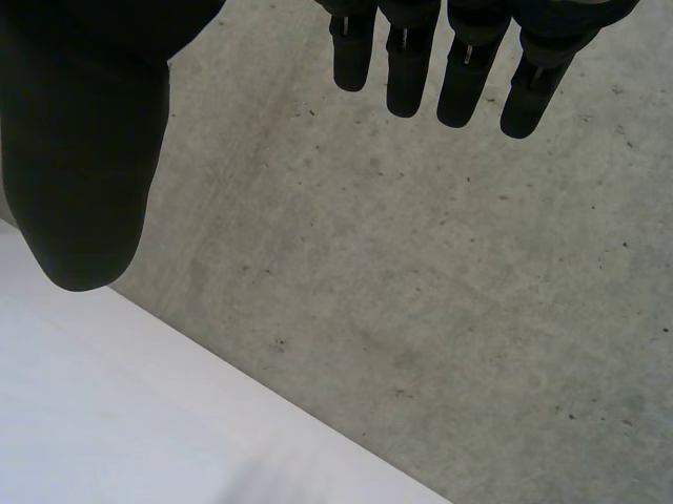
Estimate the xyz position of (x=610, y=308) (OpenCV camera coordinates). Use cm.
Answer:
(40.1, 8.6, 59.4)

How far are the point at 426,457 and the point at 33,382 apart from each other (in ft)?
1.763

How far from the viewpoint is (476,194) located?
2.038ft

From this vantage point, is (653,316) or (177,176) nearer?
(653,316)

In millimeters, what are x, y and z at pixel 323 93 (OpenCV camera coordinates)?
(-15, -246, 656)

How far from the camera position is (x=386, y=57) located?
2.097 ft

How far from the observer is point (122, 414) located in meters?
0.444

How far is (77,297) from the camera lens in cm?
62.8

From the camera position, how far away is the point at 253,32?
67.2 centimetres

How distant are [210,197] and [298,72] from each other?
248 mm

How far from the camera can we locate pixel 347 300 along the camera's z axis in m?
0.656

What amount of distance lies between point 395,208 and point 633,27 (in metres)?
0.418

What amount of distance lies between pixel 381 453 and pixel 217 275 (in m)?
0.390

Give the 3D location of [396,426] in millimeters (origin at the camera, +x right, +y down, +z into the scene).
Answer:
(100, 280, 648)

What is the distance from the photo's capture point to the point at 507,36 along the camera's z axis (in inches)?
23.94

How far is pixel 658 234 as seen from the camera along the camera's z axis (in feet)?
1.908

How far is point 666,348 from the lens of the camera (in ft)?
1.913

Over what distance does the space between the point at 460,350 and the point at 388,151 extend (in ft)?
1.061

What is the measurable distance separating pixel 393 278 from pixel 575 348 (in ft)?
0.928
